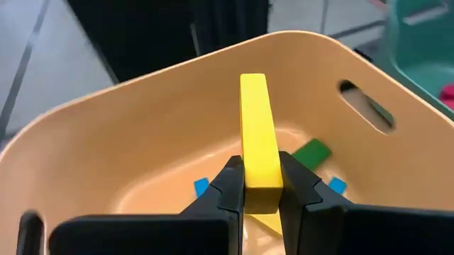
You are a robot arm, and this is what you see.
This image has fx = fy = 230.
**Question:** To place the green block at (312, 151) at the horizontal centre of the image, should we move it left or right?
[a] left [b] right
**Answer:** [a] left

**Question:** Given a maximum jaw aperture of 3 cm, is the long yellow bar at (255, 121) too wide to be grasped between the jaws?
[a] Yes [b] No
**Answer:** [b] No

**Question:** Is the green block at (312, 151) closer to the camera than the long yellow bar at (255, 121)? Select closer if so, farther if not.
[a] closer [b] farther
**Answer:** [b] farther

